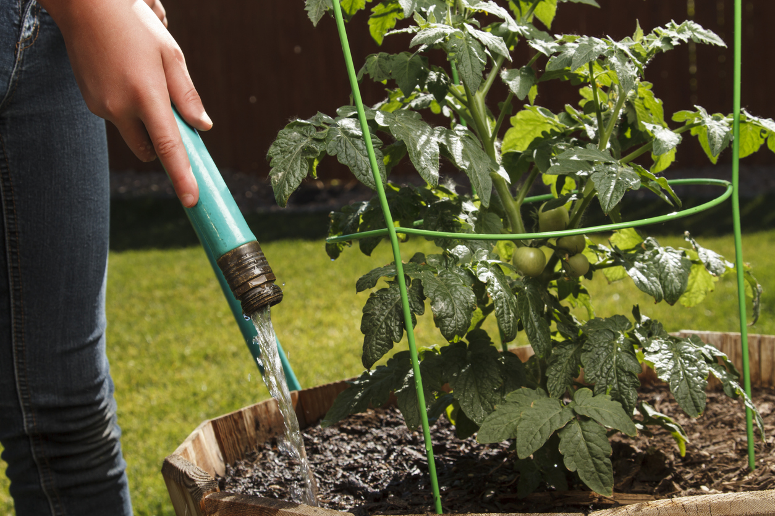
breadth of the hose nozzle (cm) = 2.7
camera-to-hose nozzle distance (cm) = 57.2
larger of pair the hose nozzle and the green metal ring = green metal ring
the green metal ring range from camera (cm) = 64.0
